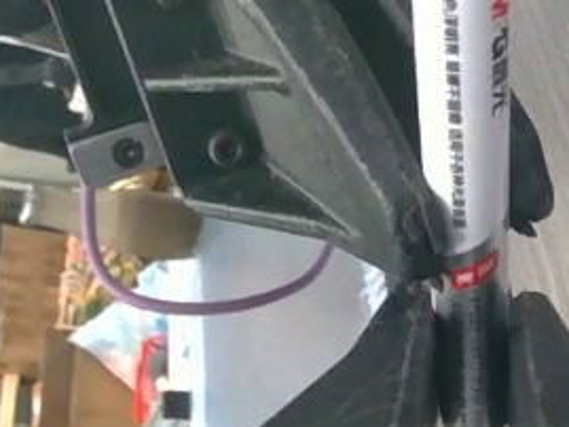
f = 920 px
(1) Which has the lower depth value, the spot at pixel x=273, y=250 or the spot at pixel x=491, y=313?
Solution: the spot at pixel x=491, y=313
(2) Need depth of the spot at pixel x=557, y=332 from the camera. [cm]
Solution: 11.3 cm
(3) Can you tell if the spot at pixel x=197, y=423 is closer to the camera than the spot at pixel x=464, y=383?
Solution: no
(4) The spot at pixel x=436, y=136 and the spot at pixel x=354, y=239: which one is nearer to the camera?
Solution: the spot at pixel x=436, y=136
